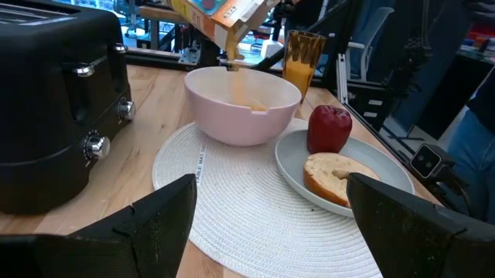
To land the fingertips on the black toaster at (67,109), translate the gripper 18.6 centimeters left, 0.3 centimeters up and 13.8 centimeters forward.
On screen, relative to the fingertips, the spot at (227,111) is higher.
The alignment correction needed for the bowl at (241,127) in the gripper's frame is 2.2 centimeters left and 4.2 centimeters down.
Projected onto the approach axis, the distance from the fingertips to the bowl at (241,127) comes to 23.1 centimeters.
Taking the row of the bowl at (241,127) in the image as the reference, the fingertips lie below it.
